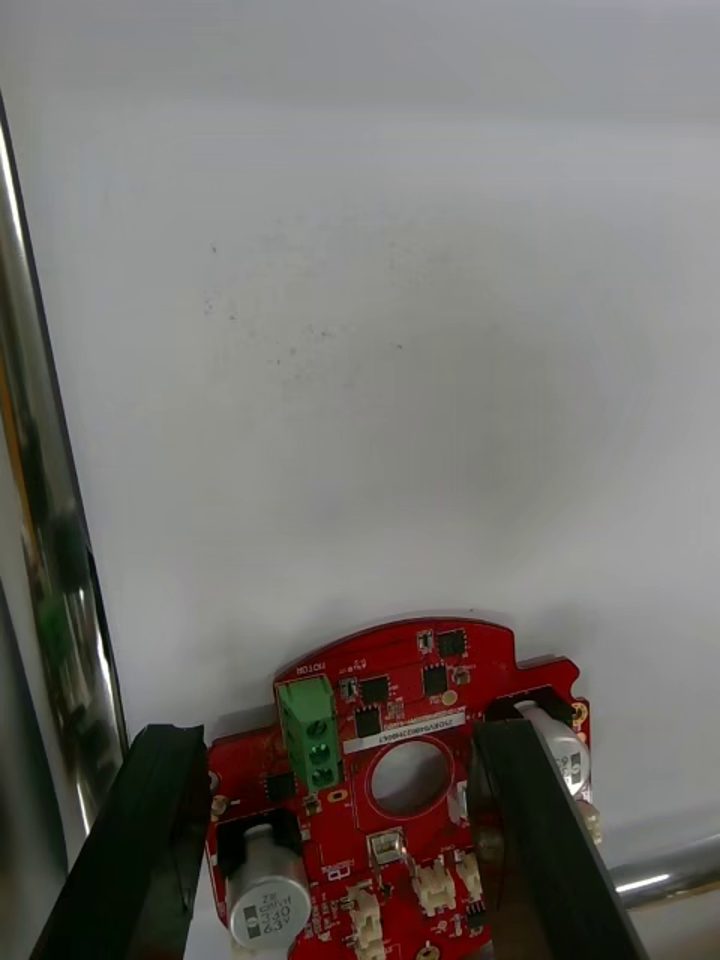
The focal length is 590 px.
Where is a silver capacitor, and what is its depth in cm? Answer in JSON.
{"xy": [270, 897], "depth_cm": 10.9}
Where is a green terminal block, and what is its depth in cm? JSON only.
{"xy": [308, 714], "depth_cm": 11.1}
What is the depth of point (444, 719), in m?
0.130
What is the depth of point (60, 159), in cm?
8.8
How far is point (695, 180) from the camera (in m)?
0.112
